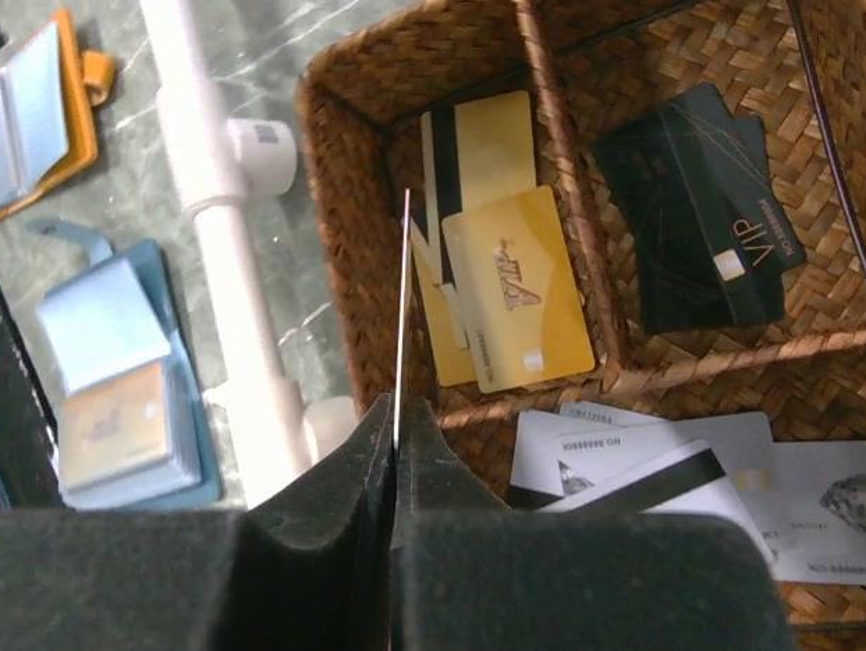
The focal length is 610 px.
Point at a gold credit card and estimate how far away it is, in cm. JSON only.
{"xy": [507, 247], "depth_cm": 27.9}
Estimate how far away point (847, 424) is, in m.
0.232
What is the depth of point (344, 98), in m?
0.265
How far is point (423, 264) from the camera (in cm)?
29.6
